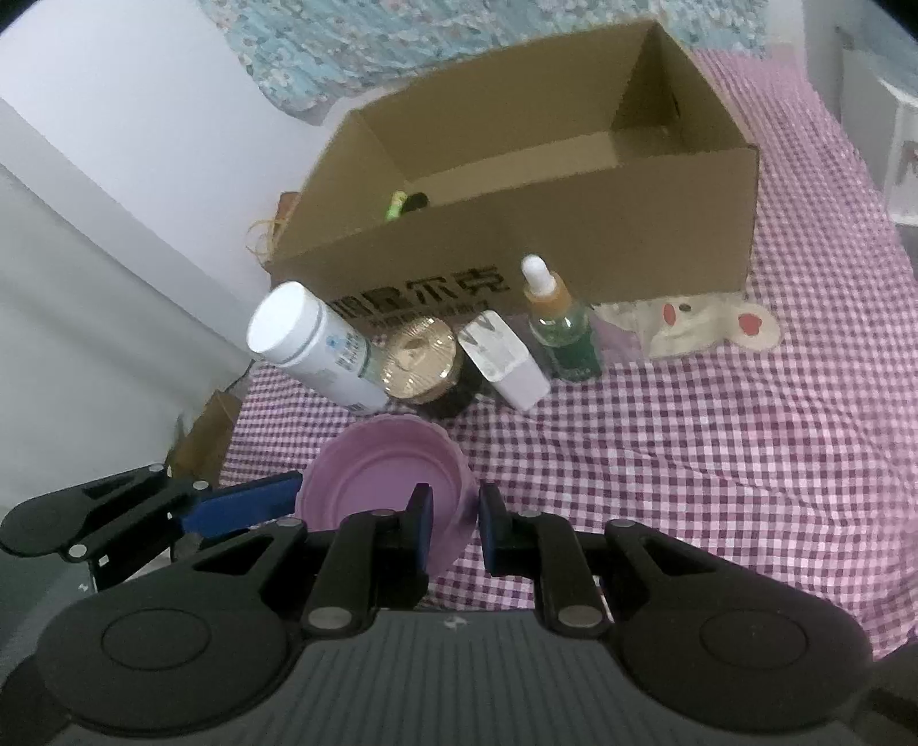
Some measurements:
- If both were equally far from the lens, would the cardboard box seen at (594, 151) block more of the view behind it than the gold-lidded jar? Return JSON.
- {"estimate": "yes"}
- If a list named the dropper bottle seen at (559, 319) as the bulky one and the cardboard box seen at (594, 151) as the compact one, would the list contain an error? Return JSON.
- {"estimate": "yes"}
